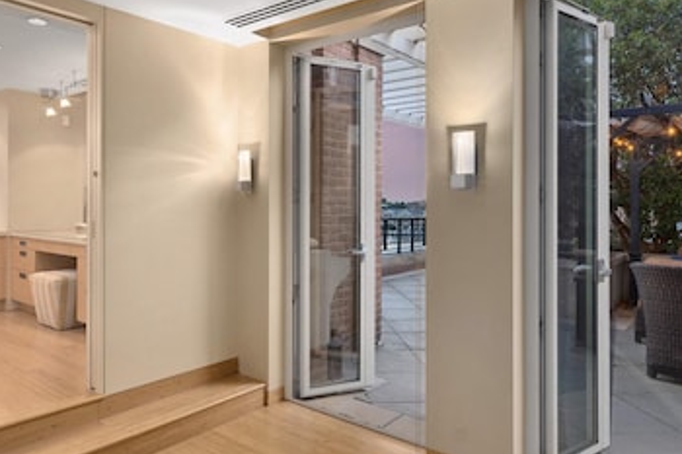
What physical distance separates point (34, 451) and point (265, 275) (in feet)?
5.73

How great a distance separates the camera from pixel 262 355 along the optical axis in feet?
12.8

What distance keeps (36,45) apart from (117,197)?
2.26m

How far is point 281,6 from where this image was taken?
321cm

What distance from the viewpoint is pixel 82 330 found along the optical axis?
5.15 m

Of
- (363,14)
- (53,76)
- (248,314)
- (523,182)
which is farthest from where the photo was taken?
(53,76)

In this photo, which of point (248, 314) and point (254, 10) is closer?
point (254, 10)

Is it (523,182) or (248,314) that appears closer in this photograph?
(523,182)

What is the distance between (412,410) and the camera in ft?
12.3

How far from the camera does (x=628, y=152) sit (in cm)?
732

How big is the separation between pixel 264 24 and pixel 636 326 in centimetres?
466

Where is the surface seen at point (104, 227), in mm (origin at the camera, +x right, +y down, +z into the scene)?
(-1486, -2, 3241)

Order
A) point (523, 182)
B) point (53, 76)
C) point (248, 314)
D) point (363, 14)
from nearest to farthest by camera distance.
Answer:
point (523, 182), point (363, 14), point (248, 314), point (53, 76)

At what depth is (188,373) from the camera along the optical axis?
3.72 meters

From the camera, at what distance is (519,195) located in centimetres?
270

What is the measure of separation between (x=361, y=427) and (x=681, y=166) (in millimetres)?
6564

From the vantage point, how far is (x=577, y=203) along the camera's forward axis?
116 inches

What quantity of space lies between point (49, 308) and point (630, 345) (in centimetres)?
581

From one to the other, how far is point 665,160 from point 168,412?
746 centimetres

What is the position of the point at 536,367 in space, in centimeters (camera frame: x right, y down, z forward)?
(101, 72, 274)

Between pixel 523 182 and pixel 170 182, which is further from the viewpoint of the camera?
pixel 170 182

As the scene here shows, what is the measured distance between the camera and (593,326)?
305 cm

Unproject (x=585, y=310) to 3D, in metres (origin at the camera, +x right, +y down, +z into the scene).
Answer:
(1.38, 0.47, 3.01)
